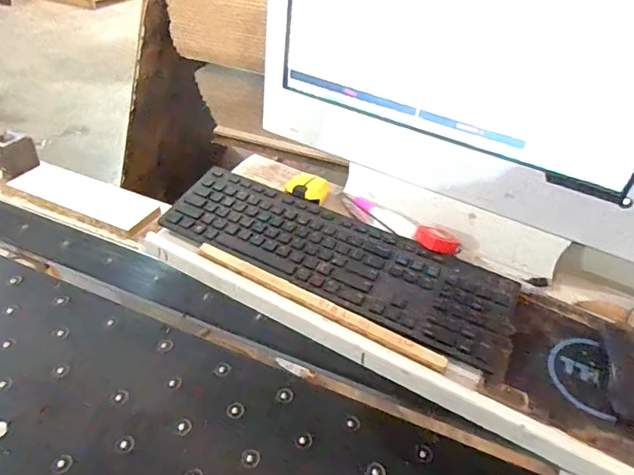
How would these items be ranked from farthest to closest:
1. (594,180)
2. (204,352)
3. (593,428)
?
1. (204,352)
2. (594,180)
3. (593,428)

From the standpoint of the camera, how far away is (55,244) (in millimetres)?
880

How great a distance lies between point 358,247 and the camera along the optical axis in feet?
1.909

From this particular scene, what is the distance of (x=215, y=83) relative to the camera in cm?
189.5

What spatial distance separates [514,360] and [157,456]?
17.12 inches

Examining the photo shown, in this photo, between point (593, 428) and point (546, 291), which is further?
point (546, 291)

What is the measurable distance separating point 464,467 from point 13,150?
832mm

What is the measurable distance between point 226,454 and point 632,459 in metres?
0.429

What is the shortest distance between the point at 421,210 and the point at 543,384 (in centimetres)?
26.1

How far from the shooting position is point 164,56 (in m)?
1.720

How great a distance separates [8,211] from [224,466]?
1.951 ft

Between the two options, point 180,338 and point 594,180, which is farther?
point 180,338

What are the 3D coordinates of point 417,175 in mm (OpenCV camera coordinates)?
(143, -88, 677)

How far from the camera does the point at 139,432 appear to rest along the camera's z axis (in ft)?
1.991

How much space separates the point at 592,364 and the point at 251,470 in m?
0.405

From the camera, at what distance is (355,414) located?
642 millimetres

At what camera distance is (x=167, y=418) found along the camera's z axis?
2.040ft

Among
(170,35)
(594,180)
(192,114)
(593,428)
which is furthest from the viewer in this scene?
(192,114)

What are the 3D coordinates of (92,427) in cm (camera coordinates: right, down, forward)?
(-28.5, 24.2, 60.5)

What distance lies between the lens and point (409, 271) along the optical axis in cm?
55.9

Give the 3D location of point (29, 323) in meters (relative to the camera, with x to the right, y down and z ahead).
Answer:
(-0.439, 0.131, 0.727)

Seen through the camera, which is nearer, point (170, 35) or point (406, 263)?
point (406, 263)

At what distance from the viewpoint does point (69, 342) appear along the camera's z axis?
2.313 ft
